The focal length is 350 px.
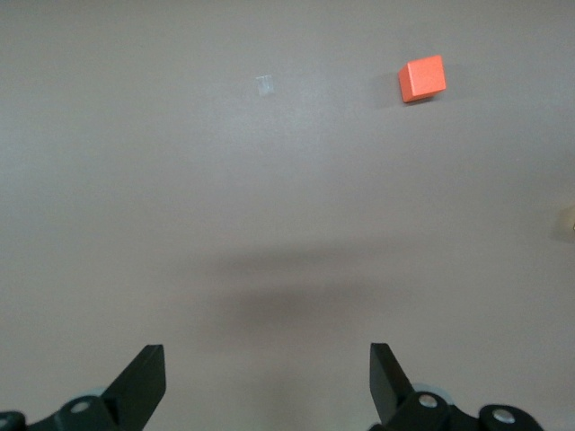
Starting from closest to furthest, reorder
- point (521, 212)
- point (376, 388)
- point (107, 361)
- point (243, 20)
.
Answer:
point (376, 388), point (243, 20), point (521, 212), point (107, 361)

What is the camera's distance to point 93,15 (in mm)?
536

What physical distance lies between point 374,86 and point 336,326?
0.401m

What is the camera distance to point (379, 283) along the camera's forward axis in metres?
0.590

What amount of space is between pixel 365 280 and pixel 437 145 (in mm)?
251

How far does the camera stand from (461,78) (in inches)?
21.26

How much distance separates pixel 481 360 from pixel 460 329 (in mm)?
71

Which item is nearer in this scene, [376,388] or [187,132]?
[376,388]

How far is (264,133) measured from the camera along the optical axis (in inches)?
22.02

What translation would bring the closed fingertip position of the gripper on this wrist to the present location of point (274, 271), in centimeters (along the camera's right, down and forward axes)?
(-1.6, 2.6, 42.6)

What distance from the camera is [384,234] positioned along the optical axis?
57.8cm

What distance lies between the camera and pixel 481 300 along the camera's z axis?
0.591 meters

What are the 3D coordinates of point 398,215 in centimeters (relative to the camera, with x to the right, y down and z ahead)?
(17.8, -0.7, 57.3)

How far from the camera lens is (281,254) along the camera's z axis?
1.923ft

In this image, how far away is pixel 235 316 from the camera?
0.603 meters

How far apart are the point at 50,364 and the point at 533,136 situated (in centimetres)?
91.3

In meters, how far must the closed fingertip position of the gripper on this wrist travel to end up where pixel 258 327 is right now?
0.461

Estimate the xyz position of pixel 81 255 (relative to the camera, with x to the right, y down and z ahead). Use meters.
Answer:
(-0.358, 0.062, 0.593)

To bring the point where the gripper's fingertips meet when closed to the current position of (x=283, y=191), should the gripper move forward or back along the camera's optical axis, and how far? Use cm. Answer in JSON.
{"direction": "forward", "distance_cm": 40.8}

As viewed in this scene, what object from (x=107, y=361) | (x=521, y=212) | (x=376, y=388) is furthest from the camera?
(x=107, y=361)

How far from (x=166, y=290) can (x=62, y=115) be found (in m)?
0.333

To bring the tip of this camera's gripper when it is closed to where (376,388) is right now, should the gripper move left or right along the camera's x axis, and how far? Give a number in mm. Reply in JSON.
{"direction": "right", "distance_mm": 45}

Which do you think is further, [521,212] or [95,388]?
[95,388]

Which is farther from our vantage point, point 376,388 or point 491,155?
point 491,155

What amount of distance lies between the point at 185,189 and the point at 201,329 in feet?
0.799

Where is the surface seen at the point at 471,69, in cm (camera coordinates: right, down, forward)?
(28.2, -23.4, 53.8)

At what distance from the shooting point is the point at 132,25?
53.7 centimetres
